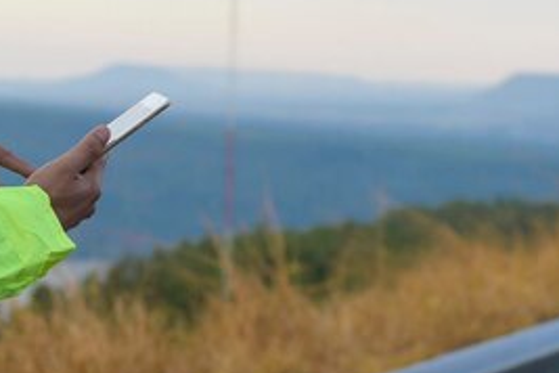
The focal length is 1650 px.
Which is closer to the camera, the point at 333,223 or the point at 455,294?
the point at 455,294

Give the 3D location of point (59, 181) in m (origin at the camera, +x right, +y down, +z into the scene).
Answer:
(-0.29, -0.01, 2.18)

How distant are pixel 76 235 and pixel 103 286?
4.75 m

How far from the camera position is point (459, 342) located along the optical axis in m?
7.92

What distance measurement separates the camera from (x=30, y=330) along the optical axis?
20.6 ft

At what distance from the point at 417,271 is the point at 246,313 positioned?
2.73m

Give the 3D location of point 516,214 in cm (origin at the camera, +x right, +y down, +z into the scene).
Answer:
(165, 20, 1182)

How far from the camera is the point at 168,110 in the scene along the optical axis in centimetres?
234

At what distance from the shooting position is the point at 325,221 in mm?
9930

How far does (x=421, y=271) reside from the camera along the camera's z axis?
381 inches

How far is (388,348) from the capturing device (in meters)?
7.48

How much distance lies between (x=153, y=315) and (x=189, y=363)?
1.38 feet

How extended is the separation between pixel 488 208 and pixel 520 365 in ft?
22.7

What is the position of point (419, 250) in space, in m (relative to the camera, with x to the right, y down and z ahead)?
(0.88, 0.40, 10.58)

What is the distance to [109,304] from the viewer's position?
7026mm

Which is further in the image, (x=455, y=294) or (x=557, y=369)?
(x=455, y=294)

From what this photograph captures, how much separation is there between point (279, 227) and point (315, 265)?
1311 mm

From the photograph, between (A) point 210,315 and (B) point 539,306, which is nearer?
(A) point 210,315

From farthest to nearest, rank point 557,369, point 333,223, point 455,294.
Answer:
point 333,223
point 455,294
point 557,369

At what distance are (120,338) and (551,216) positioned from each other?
20.2 ft

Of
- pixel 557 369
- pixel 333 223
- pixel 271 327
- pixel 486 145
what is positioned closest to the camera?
pixel 557 369

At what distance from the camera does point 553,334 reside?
5340 mm

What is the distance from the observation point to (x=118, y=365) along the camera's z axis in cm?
601
